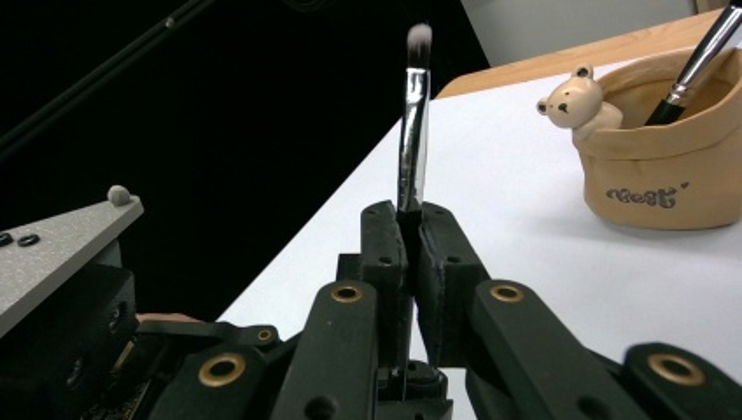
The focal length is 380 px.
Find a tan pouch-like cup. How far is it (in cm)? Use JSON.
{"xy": [664, 170], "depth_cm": 19.0}
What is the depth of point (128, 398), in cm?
11.5
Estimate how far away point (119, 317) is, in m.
0.113
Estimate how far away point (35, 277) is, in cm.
8.7
